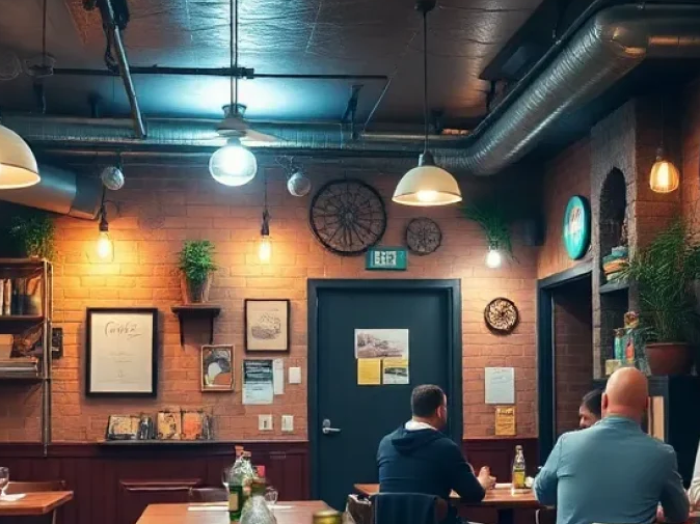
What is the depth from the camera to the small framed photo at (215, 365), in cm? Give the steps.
Opposite edges: (217, 344), (217, 392)
Physical size across the view ~ 34.7 cm
Apparent size = 392 - 344 = 48 px
Focal length ~ 1150 px
Distance = focal length * physical size / apparent size = 1150 * 34.7 / 48 = 831.4 cm
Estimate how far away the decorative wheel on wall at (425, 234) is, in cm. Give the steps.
Opposite edges: (423, 216), (423, 256)
Physical size across the view ~ 29.7 cm
Apparent size = 256 - 216 = 40 px
Distance = focal length * physical size / apparent size = 1150 * 29.7 / 40 = 853.9 cm
